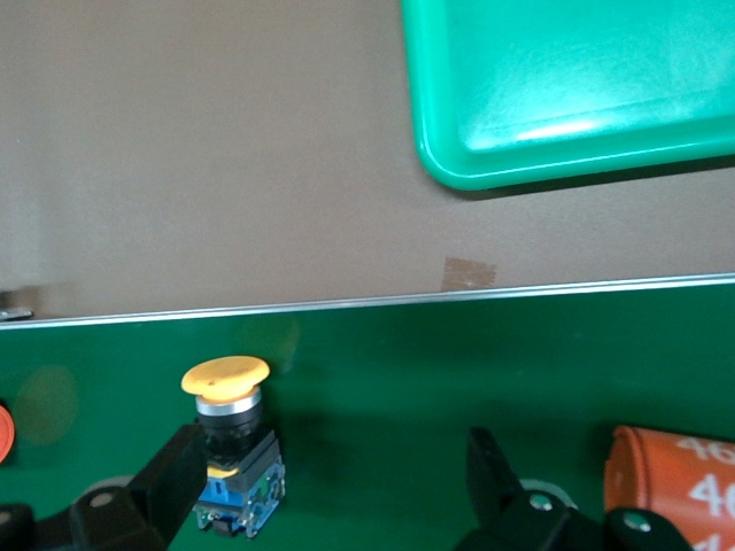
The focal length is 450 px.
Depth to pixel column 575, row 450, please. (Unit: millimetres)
182 millimetres

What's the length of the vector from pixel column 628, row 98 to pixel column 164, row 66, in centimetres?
29.0 centimetres

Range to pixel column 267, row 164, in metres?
0.289 metres

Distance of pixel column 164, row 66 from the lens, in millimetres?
304 millimetres

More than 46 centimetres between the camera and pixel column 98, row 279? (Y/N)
N

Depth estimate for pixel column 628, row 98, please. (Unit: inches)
8.8 inches

